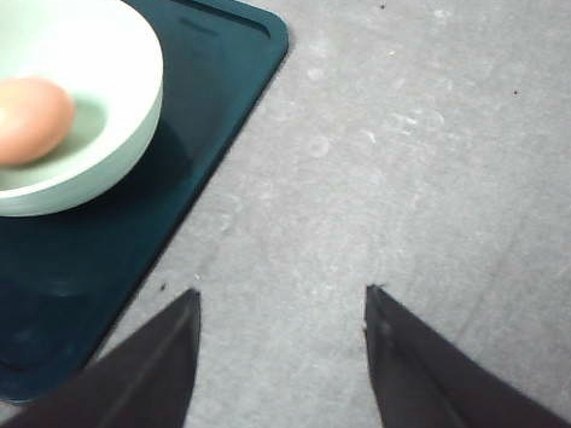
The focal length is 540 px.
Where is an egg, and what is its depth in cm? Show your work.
Position in the image: (17, 120)
Opposite edges: (2, 81), (28, 160)
Span in pixels = √((28 - 2)² + (160 - 81)²) = 83 px
Actual span ≈ 4.2 cm
Distance from the camera = focal length × actual span / span in pixels = 540 × 4.2 / 83 = 27.3 cm
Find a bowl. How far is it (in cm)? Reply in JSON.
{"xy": [81, 39], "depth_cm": 30.8}
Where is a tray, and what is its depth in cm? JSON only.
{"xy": [11, 301], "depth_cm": 26.6}
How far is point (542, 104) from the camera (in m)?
0.331
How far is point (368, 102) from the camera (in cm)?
33.4
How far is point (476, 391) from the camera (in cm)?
8.1
